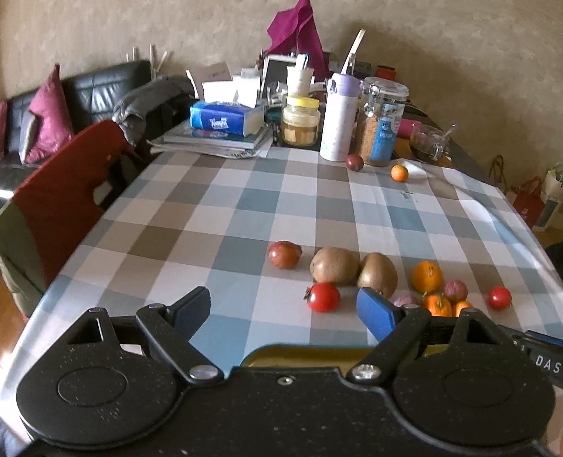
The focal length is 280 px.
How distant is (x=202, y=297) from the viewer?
12.5cm

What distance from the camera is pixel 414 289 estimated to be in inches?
12.57

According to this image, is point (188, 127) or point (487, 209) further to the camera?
point (188, 127)

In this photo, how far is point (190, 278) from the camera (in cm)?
31.8

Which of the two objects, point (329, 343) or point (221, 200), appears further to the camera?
point (221, 200)

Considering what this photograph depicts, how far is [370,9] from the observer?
112.0cm

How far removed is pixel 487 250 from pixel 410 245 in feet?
0.548

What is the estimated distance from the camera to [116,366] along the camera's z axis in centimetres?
5.5

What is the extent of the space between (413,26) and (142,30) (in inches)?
66.31

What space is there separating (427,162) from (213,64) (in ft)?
4.679

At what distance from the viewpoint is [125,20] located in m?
1.232

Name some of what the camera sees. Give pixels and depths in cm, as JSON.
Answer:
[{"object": "tray", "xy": [302, 356], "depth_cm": 23.5}, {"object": "red chair", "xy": [62, 204], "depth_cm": 36.9}, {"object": "white bottle", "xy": [338, 117], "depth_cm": 51.7}, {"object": "kiwis", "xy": [336, 265], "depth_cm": 29.1}]

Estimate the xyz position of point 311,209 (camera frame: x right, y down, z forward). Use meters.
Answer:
(0.047, -0.030, 0.439)

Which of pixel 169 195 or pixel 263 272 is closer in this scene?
pixel 263 272

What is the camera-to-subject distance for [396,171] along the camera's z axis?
0.524 m

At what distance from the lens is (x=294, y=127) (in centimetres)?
59.0

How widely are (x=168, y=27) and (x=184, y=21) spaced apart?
118 millimetres

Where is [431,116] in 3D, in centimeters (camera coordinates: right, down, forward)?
(95.3, -71.3, 146.0)
